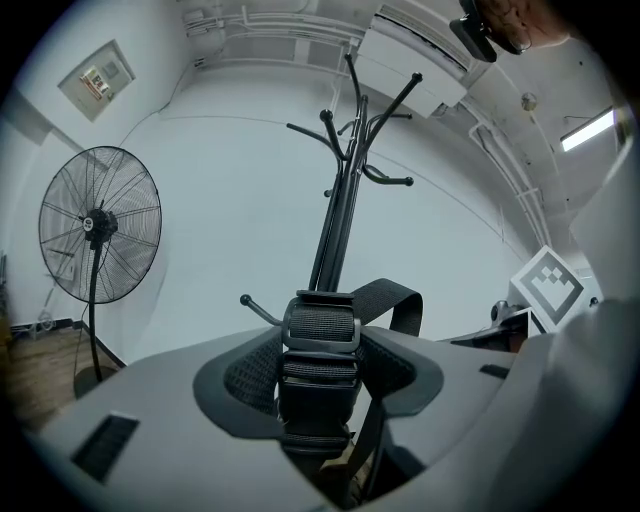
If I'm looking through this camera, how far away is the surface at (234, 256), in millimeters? Maybe 780 millimeters.
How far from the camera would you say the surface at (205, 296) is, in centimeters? 71.7 centimeters or so.
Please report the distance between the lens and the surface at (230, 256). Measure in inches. Around 30.6 inches.
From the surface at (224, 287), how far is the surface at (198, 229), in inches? ~15.3 inches
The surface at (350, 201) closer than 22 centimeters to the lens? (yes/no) No.
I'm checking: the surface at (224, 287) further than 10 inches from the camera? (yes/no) Yes.
